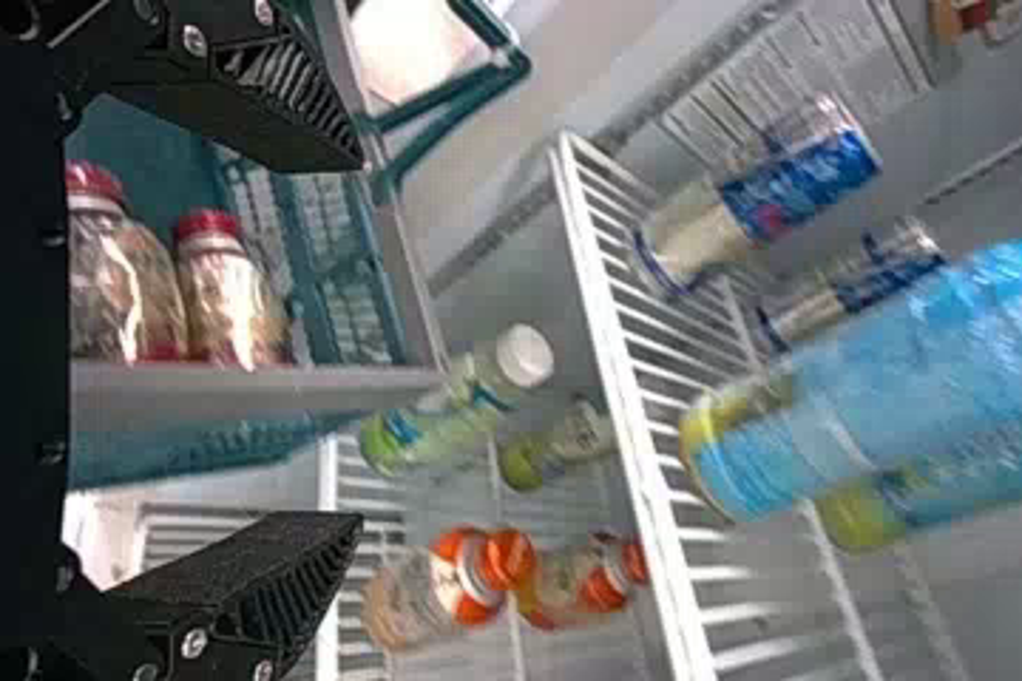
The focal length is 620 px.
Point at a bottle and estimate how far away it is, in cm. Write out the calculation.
Position in the image: (432, 594)
Edges: (427, 549), (472, 628)
Apparent size = √((472 - 427)² + (628 - 549)²) = 91 px
True size ≈ 5.7 cm
Distance = focal length · true size / apparent size = 620 · 5.7 / 91 = 38.8 cm
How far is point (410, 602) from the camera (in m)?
0.40
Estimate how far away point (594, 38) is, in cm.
34.6
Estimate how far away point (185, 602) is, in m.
0.10
